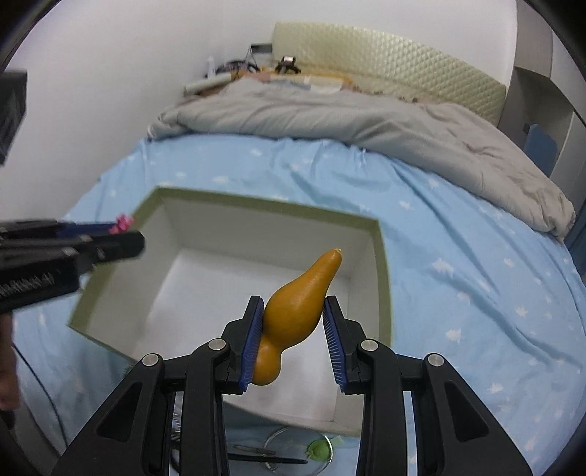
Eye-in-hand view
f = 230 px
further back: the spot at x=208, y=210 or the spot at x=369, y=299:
the spot at x=208, y=210
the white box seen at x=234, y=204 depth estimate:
21.2 cm
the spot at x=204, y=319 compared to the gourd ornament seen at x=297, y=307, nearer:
the gourd ornament seen at x=297, y=307
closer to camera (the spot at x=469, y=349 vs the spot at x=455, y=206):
the spot at x=469, y=349
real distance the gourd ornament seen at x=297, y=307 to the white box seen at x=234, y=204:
14.2 cm
